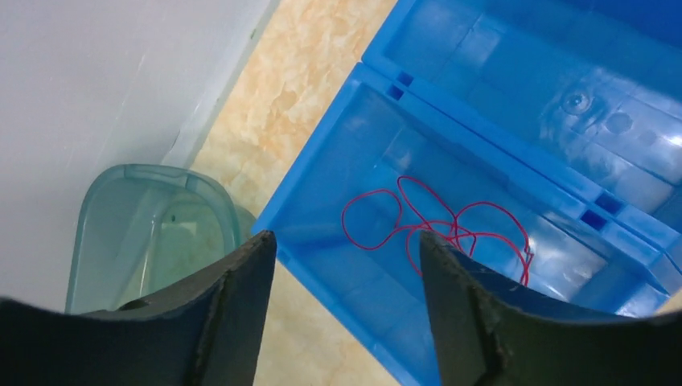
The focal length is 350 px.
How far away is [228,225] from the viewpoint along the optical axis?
0.321m

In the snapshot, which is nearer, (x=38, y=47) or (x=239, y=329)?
(x=239, y=329)

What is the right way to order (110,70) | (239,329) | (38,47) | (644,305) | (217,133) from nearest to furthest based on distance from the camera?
(239,329)
(644,305)
(38,47)
(110,70)
(217,133)

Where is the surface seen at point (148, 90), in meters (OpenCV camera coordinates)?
(-0.227, -0.117, 0.394)

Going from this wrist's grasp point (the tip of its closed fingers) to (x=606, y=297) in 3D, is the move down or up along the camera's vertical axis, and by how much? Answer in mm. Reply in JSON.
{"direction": "down", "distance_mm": 52}

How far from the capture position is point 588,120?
0.273 metres

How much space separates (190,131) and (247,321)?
1.353 feet

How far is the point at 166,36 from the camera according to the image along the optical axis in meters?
0.373

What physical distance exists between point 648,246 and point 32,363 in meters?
0.225

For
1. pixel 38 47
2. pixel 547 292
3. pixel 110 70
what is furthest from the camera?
pixel 110 70

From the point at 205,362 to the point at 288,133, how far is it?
1.111ft

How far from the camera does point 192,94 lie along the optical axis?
439 millimetres

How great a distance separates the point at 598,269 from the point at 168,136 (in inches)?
19.03

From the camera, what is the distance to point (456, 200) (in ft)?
1.026

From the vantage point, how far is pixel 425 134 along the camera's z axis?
0.300 metres

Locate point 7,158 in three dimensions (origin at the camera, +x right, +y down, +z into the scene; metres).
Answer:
(-0.328, -0.033, 0.333)

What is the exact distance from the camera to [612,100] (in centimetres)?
26.7

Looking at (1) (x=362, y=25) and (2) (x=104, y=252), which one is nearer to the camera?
(1) (x=362, y=25)

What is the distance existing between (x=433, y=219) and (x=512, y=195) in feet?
0.234

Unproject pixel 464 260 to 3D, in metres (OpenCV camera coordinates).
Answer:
(0.036, 0.020, 0.106)

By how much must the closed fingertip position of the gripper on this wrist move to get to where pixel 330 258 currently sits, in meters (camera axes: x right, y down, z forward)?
(-0.013, 0.035, 0.140)

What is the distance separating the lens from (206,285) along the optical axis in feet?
0.280

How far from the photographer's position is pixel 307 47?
39.3 centimetres

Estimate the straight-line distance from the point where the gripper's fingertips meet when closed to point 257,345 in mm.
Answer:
54

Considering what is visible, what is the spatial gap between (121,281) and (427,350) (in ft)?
1.466

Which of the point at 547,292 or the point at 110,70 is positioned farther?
the point at 110,70

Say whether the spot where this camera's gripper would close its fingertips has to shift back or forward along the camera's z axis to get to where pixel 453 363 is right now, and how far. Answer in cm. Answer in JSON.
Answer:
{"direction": "back", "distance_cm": 4.9}
